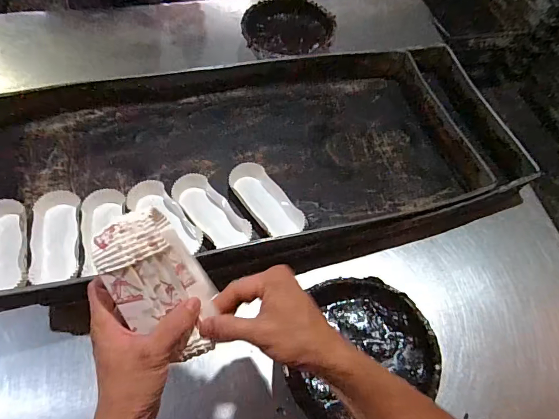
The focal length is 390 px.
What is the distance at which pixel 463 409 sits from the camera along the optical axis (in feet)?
1.78

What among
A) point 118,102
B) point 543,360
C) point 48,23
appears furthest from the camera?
point 48,23

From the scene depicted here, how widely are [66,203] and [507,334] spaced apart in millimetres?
717

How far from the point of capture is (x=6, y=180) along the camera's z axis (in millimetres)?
618

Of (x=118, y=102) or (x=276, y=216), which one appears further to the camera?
(x=118, y=102)

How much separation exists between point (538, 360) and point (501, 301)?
94 millimetres

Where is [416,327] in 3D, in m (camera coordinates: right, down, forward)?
(0.186, 0.161, 0.536)

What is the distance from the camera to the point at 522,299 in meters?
0.62

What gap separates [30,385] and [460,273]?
681mm

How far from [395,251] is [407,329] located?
163mm

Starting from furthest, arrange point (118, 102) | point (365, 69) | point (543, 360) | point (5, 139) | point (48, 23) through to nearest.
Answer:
point (48, 23)
point (365, 69)
point (118, 102)
point (5, 139)
point (543, 360)

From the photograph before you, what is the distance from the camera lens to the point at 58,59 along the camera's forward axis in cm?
95.6

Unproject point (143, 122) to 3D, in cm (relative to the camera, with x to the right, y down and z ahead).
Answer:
(-25.5, -16.3, 72.4)

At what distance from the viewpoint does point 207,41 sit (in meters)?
0.92

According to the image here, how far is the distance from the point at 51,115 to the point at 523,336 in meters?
0.88

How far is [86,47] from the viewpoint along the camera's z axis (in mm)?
984

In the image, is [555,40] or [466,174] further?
[555,40]

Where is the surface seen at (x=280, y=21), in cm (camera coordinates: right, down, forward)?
(0.2, -42.4, 87.9)

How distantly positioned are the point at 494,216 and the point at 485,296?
15.8cm

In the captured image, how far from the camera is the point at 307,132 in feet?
2.53

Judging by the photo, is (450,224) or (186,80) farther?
(186,80)

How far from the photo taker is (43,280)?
1.795 ft

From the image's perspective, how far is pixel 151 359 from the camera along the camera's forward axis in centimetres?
32.3
